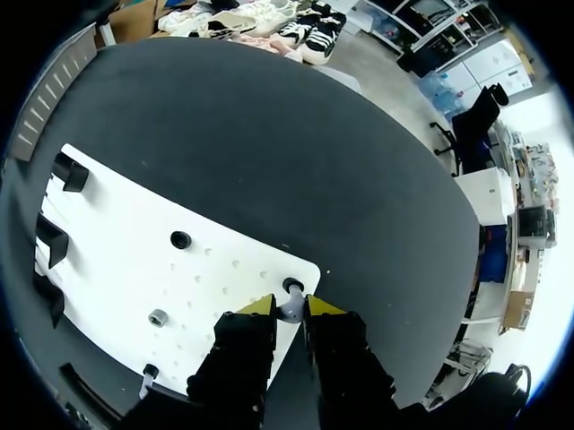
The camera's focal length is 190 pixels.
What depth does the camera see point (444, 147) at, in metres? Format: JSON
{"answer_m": 1.509}
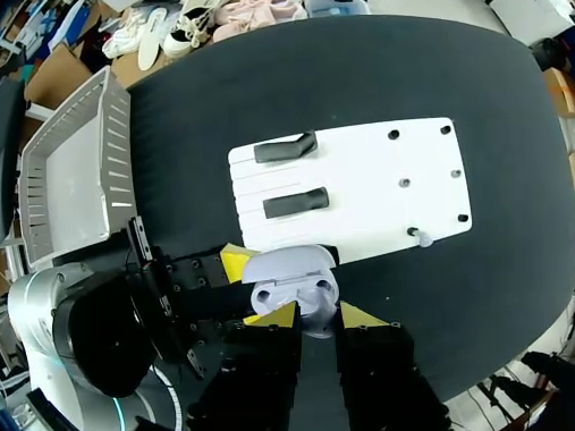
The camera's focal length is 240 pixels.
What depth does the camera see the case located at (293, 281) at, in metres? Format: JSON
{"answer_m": 0.122}
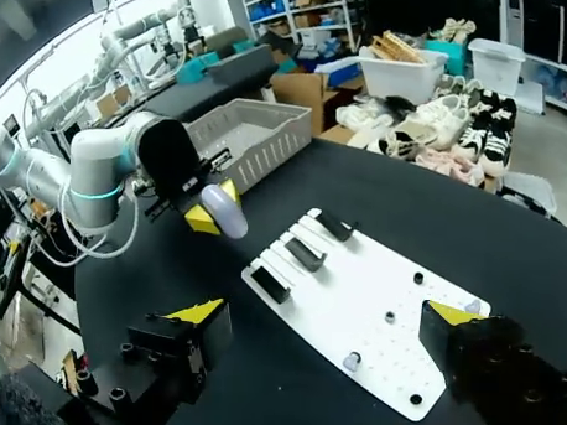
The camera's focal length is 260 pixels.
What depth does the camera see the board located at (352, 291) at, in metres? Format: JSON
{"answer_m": 0.298}
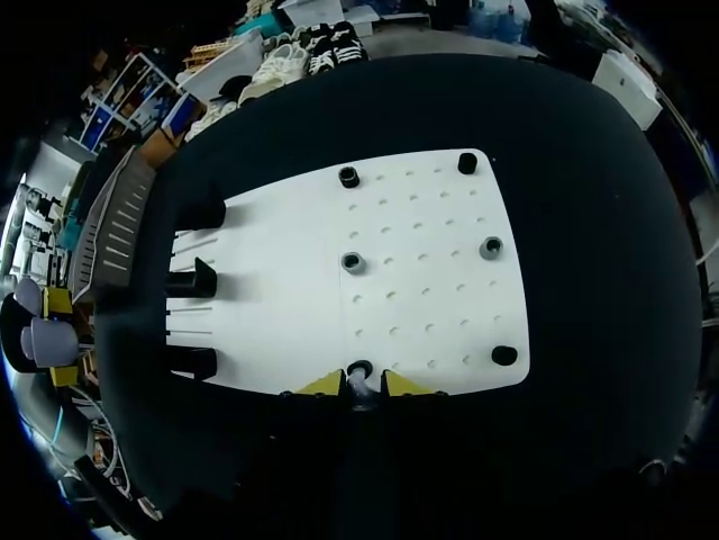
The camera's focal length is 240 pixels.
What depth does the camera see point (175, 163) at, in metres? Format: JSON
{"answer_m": 0.253}
